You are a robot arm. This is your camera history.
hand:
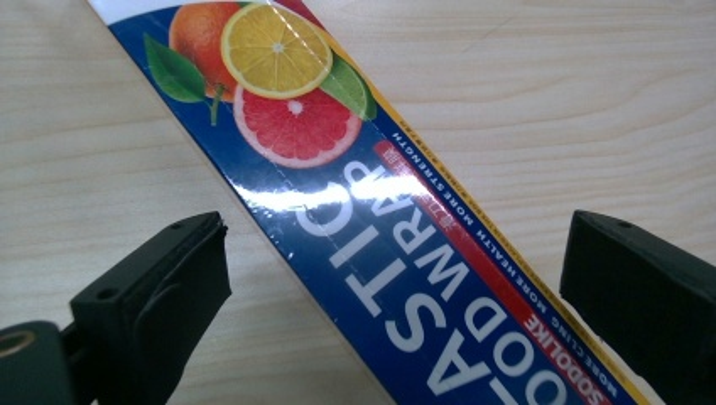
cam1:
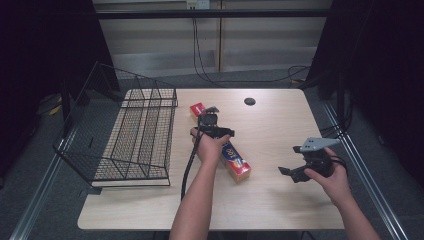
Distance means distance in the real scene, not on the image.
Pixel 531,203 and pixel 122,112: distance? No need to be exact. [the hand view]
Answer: approx 173 millimeters
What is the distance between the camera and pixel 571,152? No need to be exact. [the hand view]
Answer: It's roughly 173 millimeters from the lens.
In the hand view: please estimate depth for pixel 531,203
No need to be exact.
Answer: Approximately 162 millimeters.
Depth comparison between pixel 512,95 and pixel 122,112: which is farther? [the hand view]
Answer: Pixel 512,95 is further.
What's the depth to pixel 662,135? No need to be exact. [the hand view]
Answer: Maybe 185 millimeters.
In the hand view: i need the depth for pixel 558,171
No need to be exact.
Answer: It's about 168 millimeters away.
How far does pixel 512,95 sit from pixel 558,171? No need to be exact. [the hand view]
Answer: Roughly 42 millimeters.
